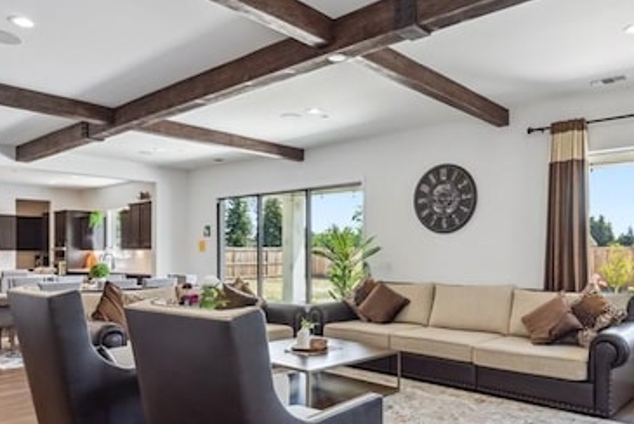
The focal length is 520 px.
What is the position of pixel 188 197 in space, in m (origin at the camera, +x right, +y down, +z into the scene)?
(-2.44, -0.26, 10.12)

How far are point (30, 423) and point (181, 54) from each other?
3.02 metres

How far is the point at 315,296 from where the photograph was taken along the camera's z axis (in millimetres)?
7978

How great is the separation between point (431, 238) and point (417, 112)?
156 cm

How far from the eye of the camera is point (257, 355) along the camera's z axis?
5.97 ft

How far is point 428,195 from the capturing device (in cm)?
638

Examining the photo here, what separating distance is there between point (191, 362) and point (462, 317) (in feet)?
12.9

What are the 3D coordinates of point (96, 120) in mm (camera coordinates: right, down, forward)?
(-2342, -957, 5739)

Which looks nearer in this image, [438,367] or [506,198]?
[438,367]

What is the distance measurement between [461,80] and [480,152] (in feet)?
4.63

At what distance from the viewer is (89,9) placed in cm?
346

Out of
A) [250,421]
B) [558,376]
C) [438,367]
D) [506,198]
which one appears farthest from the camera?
[506,198]

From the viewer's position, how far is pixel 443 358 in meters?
4.65

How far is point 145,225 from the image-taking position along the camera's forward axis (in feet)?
32.8

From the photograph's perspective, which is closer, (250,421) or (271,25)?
(250,421)

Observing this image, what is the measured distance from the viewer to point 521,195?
5562mm

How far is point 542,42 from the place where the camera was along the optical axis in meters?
3.83

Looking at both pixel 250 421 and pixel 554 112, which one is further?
pixel 554 112

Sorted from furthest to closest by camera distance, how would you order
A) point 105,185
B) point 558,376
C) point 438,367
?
point 105,185 → point 438,367 → point 558,376

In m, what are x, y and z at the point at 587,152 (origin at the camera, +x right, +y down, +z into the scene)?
(2.69, -0.59, 5.11)

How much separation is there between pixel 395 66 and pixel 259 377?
2.87m

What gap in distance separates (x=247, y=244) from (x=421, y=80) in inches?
218

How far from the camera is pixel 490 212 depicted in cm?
580
